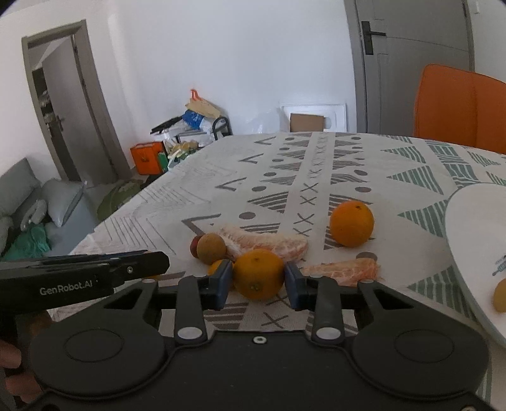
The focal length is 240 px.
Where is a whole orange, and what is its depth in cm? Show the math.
Pixel: (352, 220)
Edge pixels: (351, 200), (351, 247)
Size in the image = 247 − 200 = 47 px
Physical size ≈ 4.1 cm
Distance from the camera = focal length × physical size / size in the image = 240 × 4.1 / 47 = 20.9 cm
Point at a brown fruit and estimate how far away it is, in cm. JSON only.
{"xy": [211, 248], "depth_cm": 19.6}
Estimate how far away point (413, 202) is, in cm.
22.5
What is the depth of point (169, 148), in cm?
195.1
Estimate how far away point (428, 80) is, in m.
0.46
